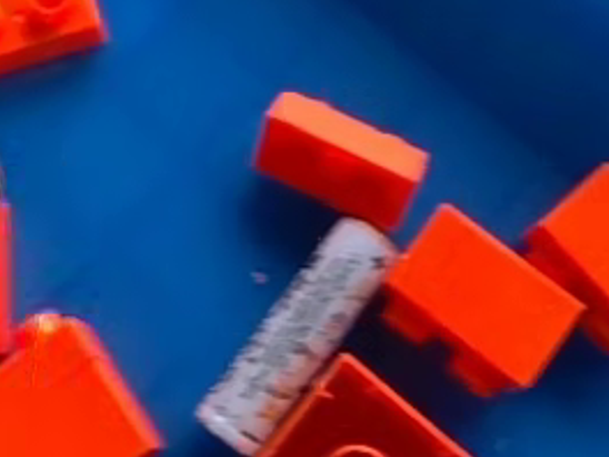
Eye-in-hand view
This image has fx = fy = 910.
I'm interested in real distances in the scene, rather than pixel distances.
Input: Any idea how far pixel (224, 351) is from pixel (312, 294)? Roughly is fine. Say it as you would aloud.
Output: Two centimetres.
Input: What's the depth of pixel (312, 294) in this frame? Roughly is fine. Say it as you would aloud.
Output: Sixteen centimetres.
Input: whats closer to the camera pixel (130, 437) or pixel (331, 10)
Output: Pixel (130, 437).
Input: how far away is pixel (199, 264) from the camera in this shot
Roughly is fine. Say it as you would aloud.
Output: Eighteen centimetres.
